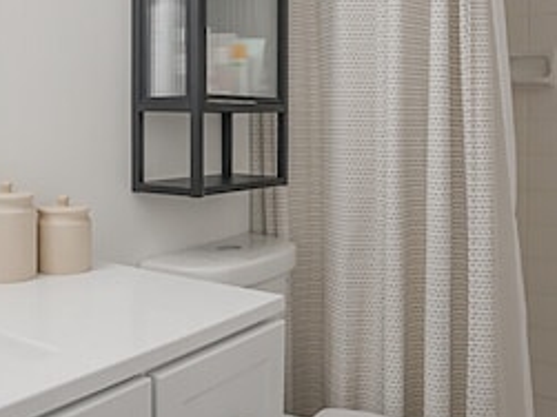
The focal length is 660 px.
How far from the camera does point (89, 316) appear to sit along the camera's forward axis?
0.96 m

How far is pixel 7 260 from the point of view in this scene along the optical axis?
3.62 ft

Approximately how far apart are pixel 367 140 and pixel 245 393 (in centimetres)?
91

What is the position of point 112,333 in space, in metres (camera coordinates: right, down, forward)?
(-0.23, 0.17, 0.88)

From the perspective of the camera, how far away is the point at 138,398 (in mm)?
811

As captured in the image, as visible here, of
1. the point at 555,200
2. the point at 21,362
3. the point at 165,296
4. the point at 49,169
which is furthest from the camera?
the point at 555,200

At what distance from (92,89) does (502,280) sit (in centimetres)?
108

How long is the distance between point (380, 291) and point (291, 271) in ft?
0.74

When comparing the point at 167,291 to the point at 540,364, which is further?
the point at 540,364

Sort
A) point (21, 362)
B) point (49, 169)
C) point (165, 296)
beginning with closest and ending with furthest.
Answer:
1. point (21, 362)
2. point (165, 296)
3. point (49, 169)

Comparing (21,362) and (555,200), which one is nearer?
(21,362)

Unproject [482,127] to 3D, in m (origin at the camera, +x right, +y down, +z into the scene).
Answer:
(0.46, -0.20, 1.66)

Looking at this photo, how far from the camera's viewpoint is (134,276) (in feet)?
3.99

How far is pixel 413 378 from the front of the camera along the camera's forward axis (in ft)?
6.25

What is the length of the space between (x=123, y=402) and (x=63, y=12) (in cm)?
83

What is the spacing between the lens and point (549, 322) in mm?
2592

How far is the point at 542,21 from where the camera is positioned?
246 centimetres

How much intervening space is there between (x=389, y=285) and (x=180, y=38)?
817mm

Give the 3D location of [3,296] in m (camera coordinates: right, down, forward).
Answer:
(-0.45, 0.14, 1.03)

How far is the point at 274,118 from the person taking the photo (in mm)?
1803

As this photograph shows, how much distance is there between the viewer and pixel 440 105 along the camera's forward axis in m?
1.68

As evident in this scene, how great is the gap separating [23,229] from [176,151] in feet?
1.89

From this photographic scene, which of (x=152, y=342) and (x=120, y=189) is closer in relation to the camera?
(x=152, y=342)
